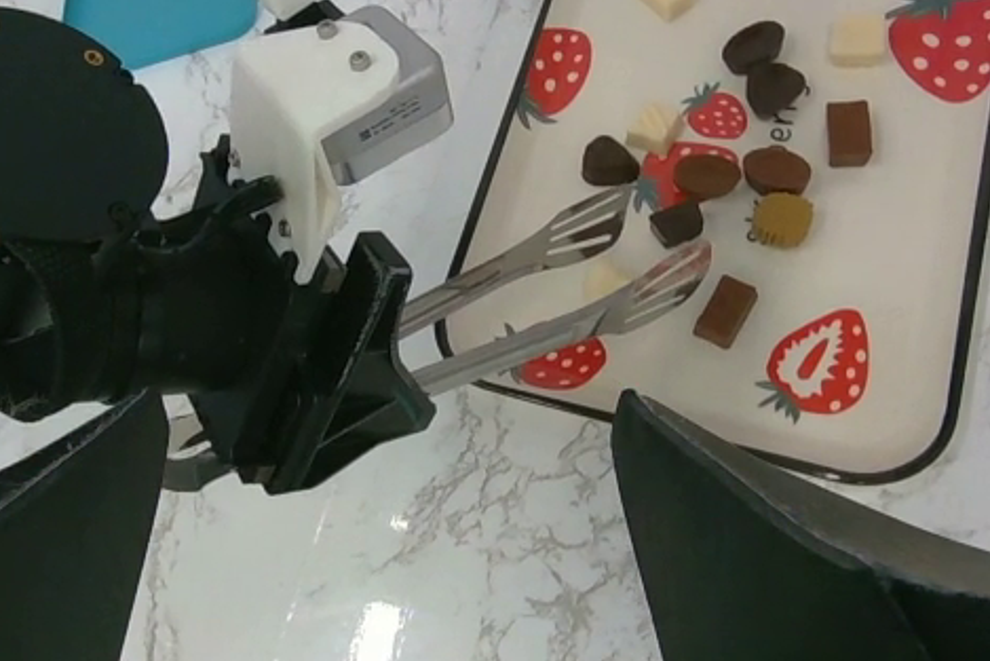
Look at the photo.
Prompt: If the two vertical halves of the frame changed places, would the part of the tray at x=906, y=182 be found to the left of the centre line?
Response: yes

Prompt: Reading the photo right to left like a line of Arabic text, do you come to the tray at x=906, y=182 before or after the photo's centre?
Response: before

